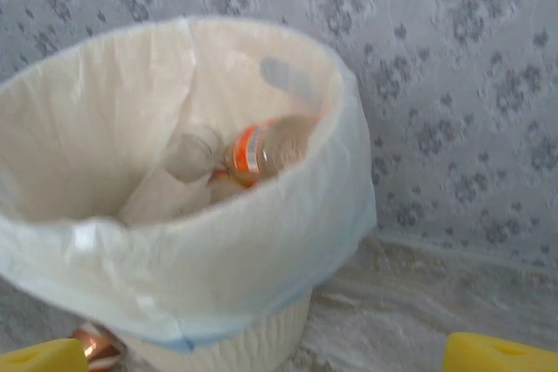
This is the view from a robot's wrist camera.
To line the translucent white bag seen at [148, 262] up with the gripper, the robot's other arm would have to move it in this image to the right.
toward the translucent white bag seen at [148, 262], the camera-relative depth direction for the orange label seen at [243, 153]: closer
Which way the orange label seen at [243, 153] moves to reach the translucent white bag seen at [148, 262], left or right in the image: left.
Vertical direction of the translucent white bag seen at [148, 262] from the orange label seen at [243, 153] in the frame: down
